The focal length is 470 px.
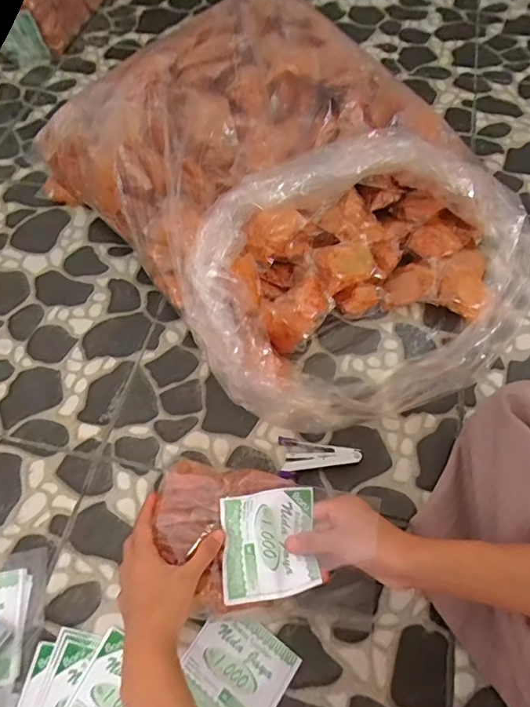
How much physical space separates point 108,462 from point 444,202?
491 millimetres

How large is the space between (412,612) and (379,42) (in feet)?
2.954

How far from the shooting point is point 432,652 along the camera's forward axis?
436 mm

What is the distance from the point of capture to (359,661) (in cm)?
43.7

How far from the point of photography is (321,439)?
53.5 centimetres

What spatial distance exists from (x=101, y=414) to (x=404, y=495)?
1.185 feet

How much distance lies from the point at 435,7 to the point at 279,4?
0.424 meters

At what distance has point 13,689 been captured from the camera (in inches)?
17.38

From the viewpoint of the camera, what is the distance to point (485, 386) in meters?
0.549

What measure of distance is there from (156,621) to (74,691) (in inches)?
5.89

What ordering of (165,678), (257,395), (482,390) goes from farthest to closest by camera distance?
(482,390), (257,395), (165,678)

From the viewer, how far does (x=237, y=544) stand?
16.96 inches

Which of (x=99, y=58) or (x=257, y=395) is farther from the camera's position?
(x=99, y=58)

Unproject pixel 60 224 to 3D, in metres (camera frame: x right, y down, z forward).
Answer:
(-0.301, -0.192, 0.696)

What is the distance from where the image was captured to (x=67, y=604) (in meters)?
0.475

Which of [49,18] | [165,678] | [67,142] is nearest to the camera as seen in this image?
[165,678]

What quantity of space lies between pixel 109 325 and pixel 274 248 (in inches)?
9.38

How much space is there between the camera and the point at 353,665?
1.429 ft

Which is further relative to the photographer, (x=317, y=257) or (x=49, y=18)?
(x=49, y=18)

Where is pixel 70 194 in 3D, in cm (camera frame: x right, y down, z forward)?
(-28.8, -23.6, 69.8)

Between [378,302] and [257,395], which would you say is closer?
[257,395]

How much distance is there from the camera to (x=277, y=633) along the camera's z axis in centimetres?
45.2

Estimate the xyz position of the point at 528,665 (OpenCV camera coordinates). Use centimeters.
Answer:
(20.7, 24.4, 36.5)
